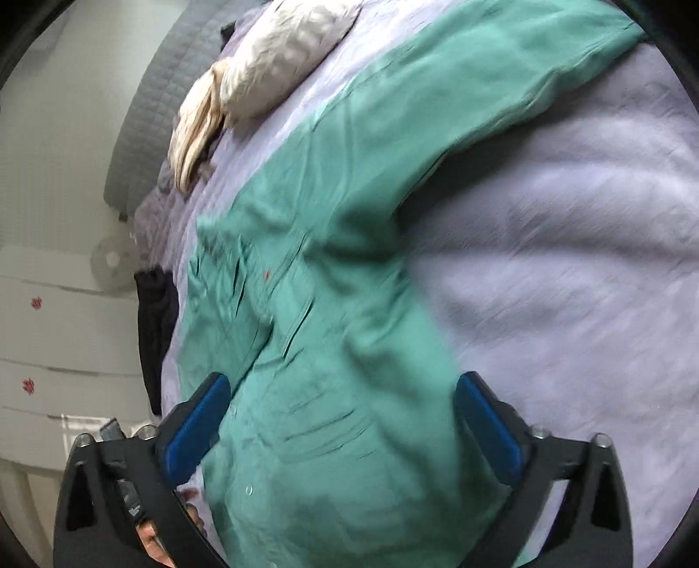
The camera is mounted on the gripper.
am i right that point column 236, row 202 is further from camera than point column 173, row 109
Nope
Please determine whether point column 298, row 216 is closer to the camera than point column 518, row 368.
Nope
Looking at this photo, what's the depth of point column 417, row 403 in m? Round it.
Somewhere near 0.13 metres.
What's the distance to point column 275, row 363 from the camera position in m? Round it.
0.24 metres or so.
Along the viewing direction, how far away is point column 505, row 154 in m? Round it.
Approximately 0.12 metres.
